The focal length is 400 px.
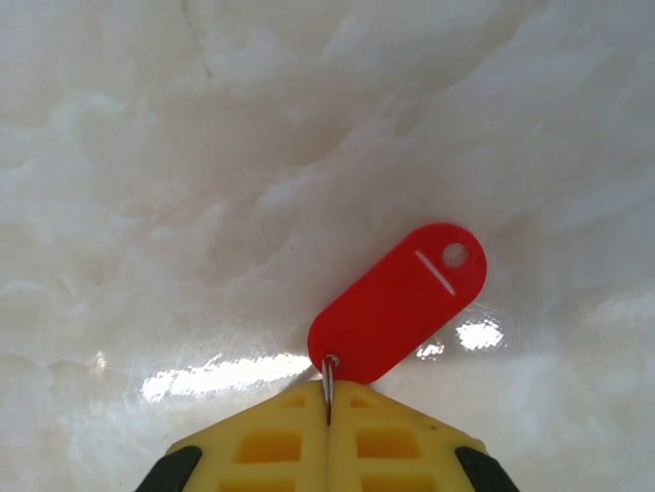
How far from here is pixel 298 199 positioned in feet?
0.31

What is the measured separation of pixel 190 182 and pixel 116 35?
3.6cm

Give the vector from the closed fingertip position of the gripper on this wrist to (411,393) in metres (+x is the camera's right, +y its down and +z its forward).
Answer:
(0.022, 0.003, 0.014)

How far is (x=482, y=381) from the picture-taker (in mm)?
105

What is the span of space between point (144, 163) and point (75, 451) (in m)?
0.09

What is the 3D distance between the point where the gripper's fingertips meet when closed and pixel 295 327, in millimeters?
21

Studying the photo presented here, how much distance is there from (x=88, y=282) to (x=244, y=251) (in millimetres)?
44

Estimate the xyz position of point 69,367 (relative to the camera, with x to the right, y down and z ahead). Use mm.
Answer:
(-74, 33, 114)

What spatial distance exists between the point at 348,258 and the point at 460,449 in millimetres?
49

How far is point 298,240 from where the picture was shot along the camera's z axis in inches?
3.87

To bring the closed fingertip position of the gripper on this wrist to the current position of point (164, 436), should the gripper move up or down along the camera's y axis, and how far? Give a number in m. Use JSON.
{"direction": "down", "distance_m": 0.020}

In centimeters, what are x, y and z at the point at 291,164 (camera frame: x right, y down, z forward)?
(-0.8, -2.0, 9.4)

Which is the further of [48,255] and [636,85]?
[48,255]

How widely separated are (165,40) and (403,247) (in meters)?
0.07

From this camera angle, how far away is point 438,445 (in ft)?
0.21

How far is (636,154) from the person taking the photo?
0.09 m

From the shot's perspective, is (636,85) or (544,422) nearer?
(636,85)

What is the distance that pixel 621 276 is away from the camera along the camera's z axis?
0.10 metres

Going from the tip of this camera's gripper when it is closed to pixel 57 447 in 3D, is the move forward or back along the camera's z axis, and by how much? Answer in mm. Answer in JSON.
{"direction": "forward", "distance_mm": 29}

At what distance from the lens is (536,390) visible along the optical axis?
105 mm

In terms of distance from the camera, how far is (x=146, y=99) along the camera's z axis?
92 millimetres

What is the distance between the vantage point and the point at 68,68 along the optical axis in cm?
9.1

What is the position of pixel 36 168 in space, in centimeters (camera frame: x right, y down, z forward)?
(-7.2, -2.0, 9.9)

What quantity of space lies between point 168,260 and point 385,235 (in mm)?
55

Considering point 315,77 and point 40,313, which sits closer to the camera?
point 315,77
